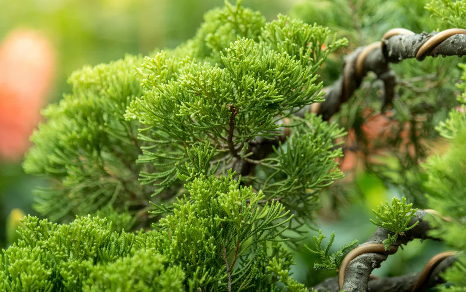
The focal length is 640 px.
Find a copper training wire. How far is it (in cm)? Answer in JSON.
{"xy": [360, 252], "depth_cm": 28.0}
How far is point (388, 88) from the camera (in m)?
0.386
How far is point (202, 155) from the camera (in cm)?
27.9
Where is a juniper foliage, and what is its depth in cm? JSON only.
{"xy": [325, 254], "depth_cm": 27.8}
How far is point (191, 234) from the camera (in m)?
0.259
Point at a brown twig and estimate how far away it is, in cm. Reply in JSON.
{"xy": [231, 130], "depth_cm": 28.5}
